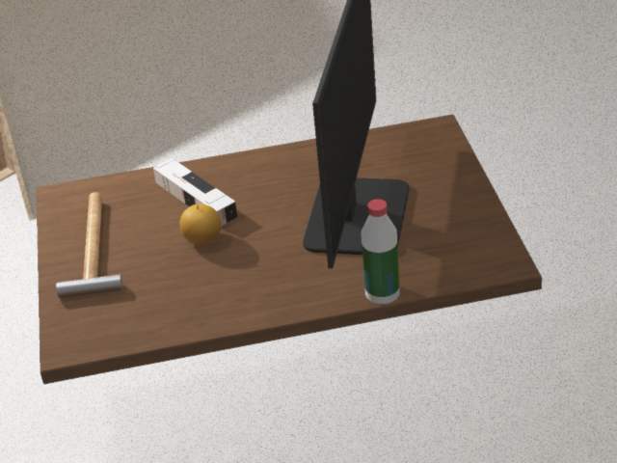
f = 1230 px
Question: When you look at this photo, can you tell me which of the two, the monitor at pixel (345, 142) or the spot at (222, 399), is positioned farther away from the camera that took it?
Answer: The spot at (222, 399)

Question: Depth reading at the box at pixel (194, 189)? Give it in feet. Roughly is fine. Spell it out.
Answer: Seven feet

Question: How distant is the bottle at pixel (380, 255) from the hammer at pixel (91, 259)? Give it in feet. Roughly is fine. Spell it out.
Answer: Two feet

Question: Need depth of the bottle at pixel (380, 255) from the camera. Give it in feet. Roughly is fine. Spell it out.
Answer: Six feet

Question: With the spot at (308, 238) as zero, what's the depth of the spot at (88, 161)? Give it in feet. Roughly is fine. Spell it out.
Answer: Five feet

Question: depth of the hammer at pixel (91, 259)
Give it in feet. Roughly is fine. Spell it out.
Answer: Seven feet

